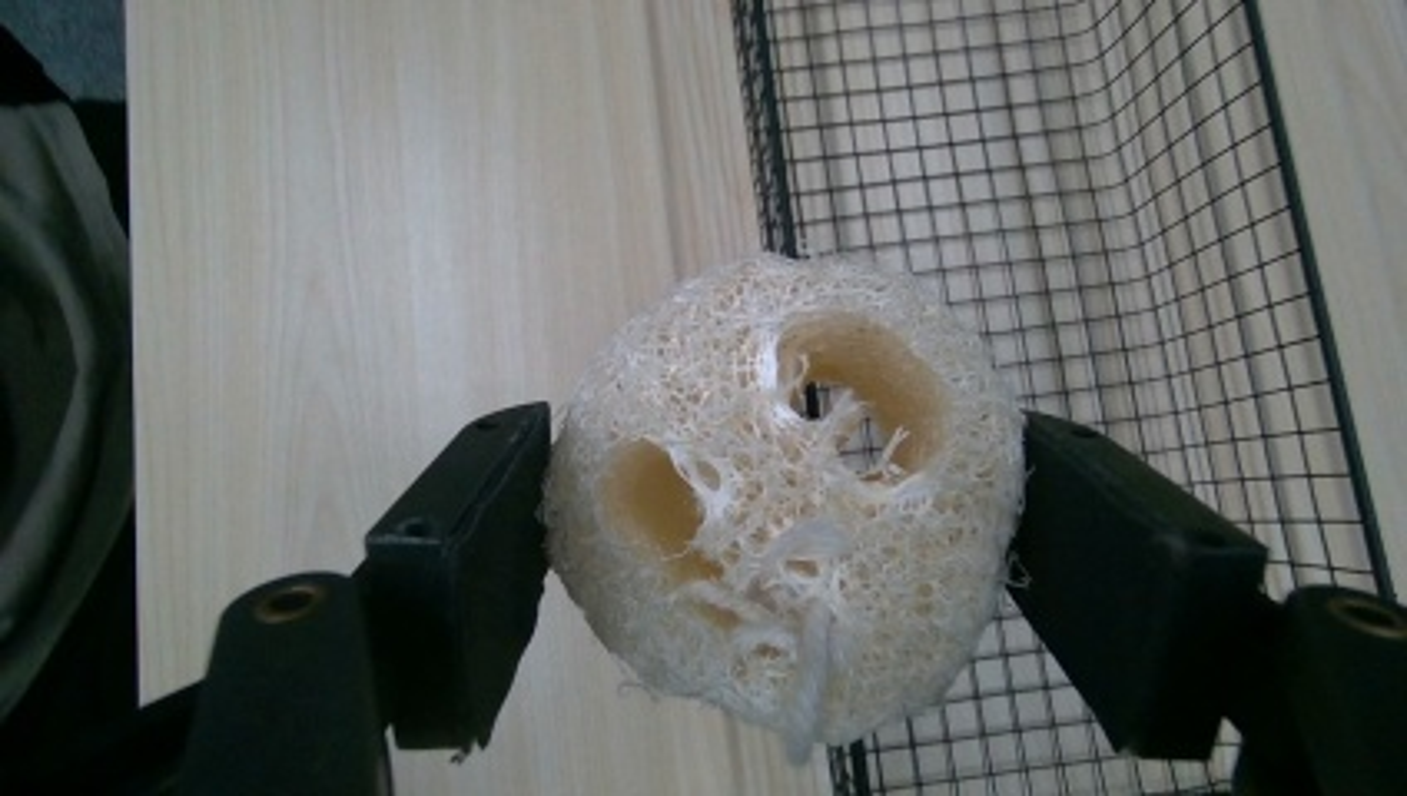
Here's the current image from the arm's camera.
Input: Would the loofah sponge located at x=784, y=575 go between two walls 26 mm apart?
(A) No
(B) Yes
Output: (A)
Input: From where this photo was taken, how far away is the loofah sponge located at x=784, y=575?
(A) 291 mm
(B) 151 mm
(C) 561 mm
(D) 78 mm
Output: (D)
